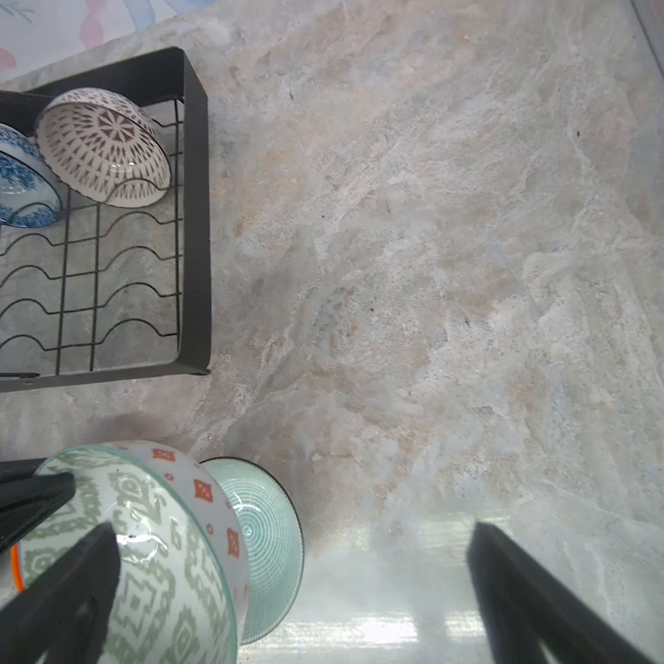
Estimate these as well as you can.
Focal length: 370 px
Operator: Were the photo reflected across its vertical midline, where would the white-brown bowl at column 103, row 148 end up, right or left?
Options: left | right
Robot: right
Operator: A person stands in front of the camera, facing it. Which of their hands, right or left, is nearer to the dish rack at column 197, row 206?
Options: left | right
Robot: right
